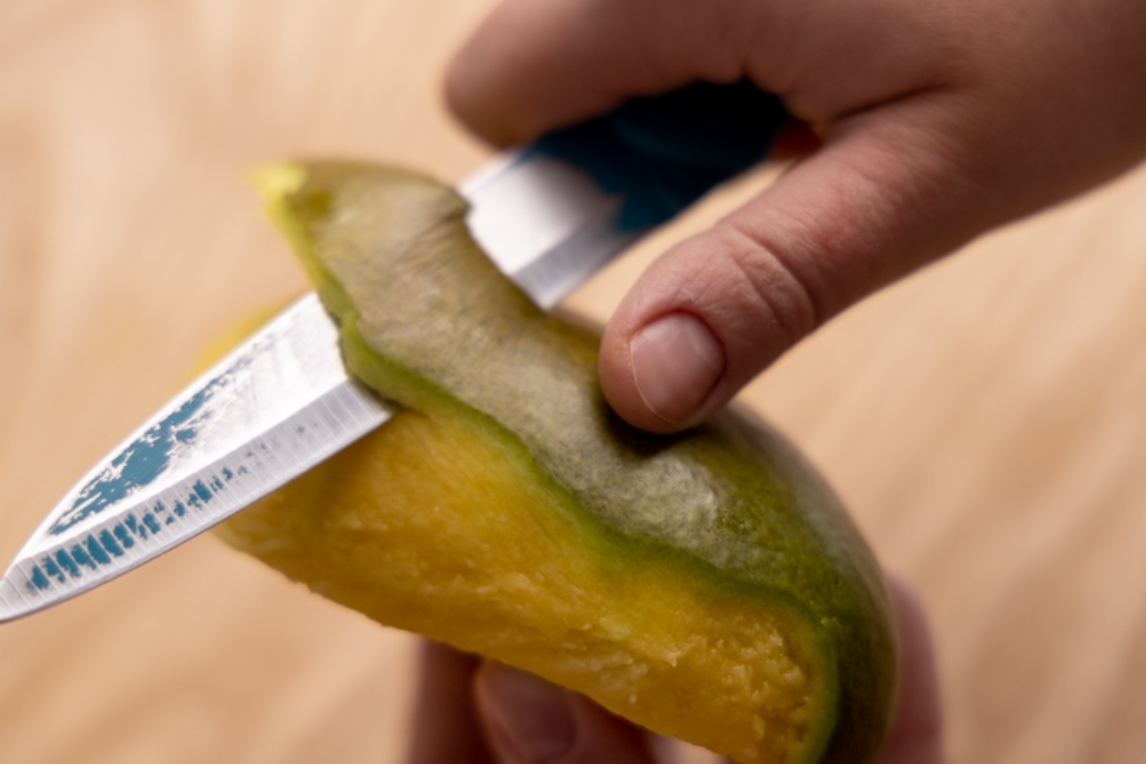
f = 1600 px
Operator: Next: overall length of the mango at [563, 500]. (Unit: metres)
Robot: 0.102 metres
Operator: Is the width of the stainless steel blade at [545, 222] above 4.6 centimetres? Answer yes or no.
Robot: No
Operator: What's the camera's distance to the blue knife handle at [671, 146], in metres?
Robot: 0.242 metres
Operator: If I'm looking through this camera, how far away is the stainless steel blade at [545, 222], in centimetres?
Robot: 23.0 centimetres
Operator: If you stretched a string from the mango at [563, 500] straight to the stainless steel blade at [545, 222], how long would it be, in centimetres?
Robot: 5.5 centimetres
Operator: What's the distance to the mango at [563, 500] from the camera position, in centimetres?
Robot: 18.8 centimetres
